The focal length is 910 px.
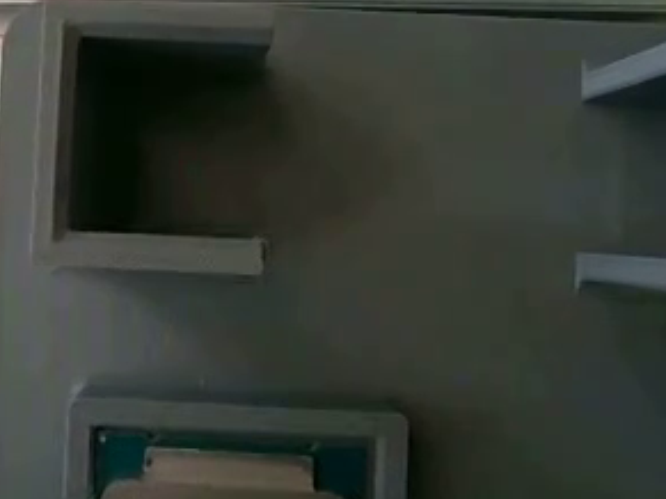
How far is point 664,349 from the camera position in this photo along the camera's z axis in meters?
0.180

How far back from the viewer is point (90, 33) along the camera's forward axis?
12.7 centimetres

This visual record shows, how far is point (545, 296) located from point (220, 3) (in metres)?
0.082

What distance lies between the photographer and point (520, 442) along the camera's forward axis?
17.6 centimetres

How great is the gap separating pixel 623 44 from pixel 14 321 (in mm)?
123

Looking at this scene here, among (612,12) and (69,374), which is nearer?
(69,374)

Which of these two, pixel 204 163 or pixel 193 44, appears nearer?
pixel 193 44

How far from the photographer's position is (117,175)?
0.160 meters

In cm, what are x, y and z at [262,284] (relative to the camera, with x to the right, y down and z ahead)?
(-1.3, 0.6, 16.8)

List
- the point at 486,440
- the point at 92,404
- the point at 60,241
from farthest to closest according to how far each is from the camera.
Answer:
the point at 486,440, the point at 92,404, the point at 60,241

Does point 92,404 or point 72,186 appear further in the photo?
point 92,404

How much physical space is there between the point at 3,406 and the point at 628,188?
12.1 cm

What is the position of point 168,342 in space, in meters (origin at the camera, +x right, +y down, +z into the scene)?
(-0.030, 0.017, 0.165)

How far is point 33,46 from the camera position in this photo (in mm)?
160

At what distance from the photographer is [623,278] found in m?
0.160

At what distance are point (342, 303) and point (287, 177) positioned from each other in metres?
0.025

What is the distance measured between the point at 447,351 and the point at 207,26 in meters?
0.077

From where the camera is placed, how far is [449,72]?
0.564 ft

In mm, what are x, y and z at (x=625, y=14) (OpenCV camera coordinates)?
(56, -46, 185)

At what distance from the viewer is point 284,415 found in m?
0.159

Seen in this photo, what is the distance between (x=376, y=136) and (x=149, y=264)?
0.059 m

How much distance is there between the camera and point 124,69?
0.493ft

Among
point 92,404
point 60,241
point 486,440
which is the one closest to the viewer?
point 60,241
